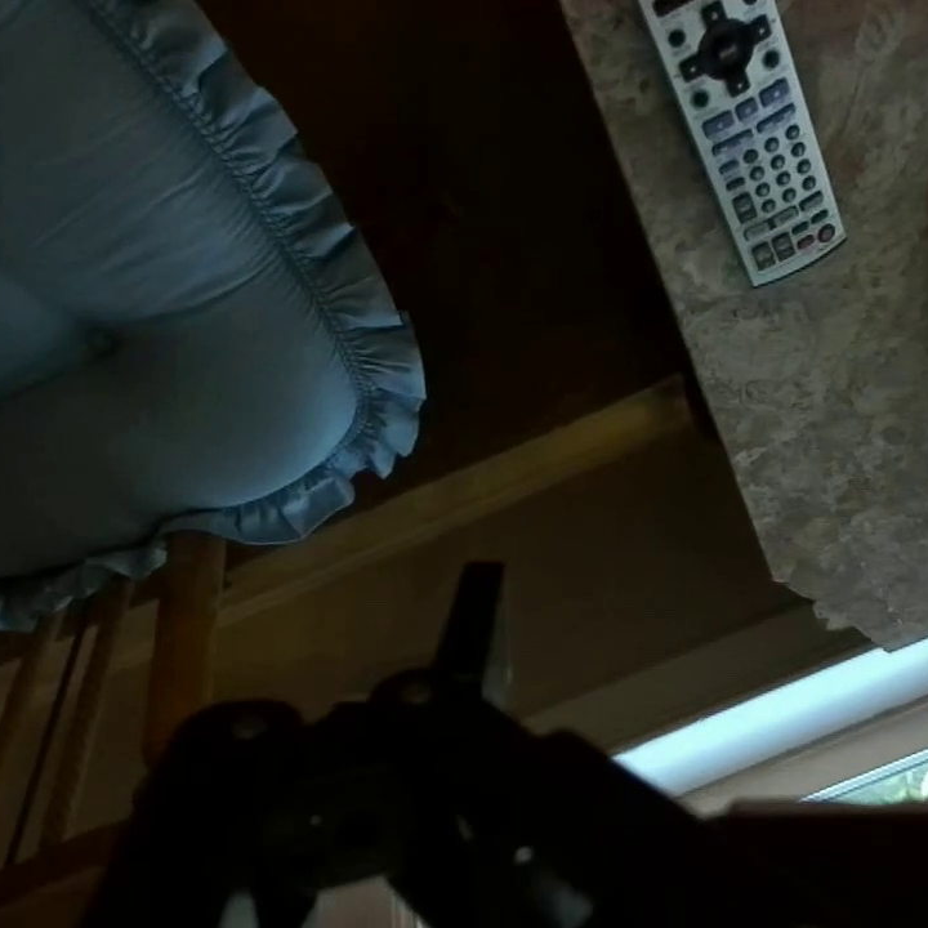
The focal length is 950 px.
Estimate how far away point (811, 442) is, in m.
0.543
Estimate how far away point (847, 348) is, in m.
0.509
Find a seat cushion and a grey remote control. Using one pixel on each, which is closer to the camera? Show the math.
Seat cushion: at (87, 349), depth ≈ 55.4 cm
Grey remote control: at (792, 227), depth ≈ 44.2 cm
Comparison: 44.2 < 55.4
Answer: grey remote control
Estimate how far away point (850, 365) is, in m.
0.514
